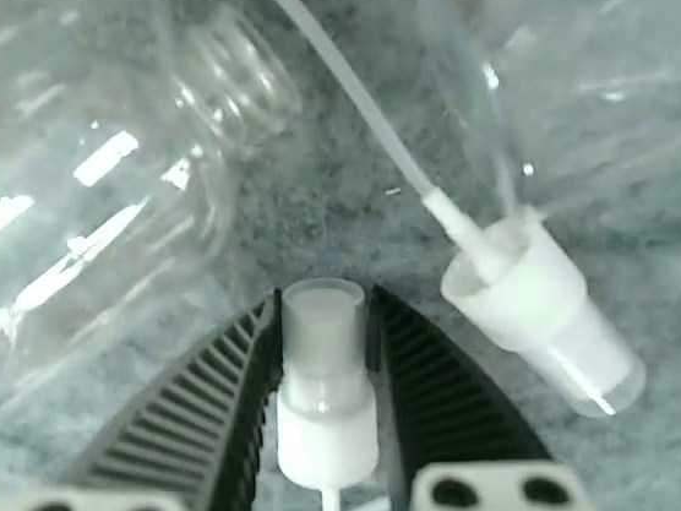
Relative to the camera, the spot at 222,77 sits at a depth of 3.9 inches.
The distance from the camera to the spot at 467,471 is 3.0 inches.
Of the two, the spot at 238,271 and the spot at 588,25, the farther is the spot at 238,271.
The spot at 631,239 sits 4.4 inches from the camera.
